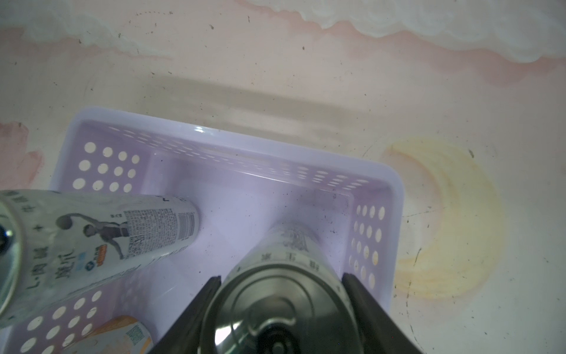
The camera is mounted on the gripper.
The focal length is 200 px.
Input: Is pixel (388, 152) nearer to the point the photo was taken from than pixel (118, 43)?
a: Yes b: No
Output: a: Yes
Input: Give me the depth of pixel (313, 226).
a: 13.9 cm b: 21.0 cm c: 9.2 cm
Output: b: 21.0 cm
Input: If I drew a straight line from pixel (135, 185) to pixel (118, 43), how long would it be?
a: 18.6 cm b: 8.9 cm
Output: a: 18.6 cm
Input: Give the 3D distance separating pixel (313, 226) and pixel (388, 152).
a: 17.4 cm b: 27.1 cm c: 11.1 cm d: 42.4 cm
Output: c: 11.1 cm
Input: Pixel (496, 264) is how far from pixel (286, 93)?
a: 58.6 cm b: 5.7 cm c: 12.4 cm d: 27.0 cm
Output: d: 27.0 cm
Input: Would pixel (292, 187) be more than 11 cm from the camera in this shot?
a: Yes b: No
Output: a: Yes
